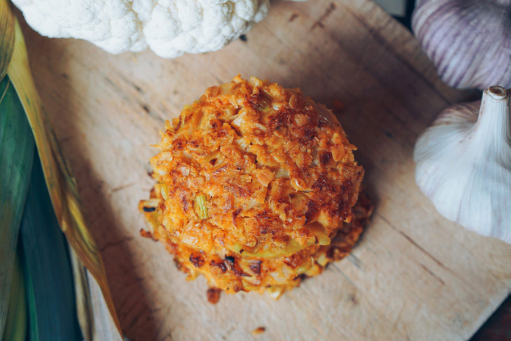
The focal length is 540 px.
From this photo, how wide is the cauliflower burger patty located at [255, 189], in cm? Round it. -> 9 cm
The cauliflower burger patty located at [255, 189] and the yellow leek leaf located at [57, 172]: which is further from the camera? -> the yellow leek leaf
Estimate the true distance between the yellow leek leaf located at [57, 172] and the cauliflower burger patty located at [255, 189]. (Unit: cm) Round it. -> 10 cm
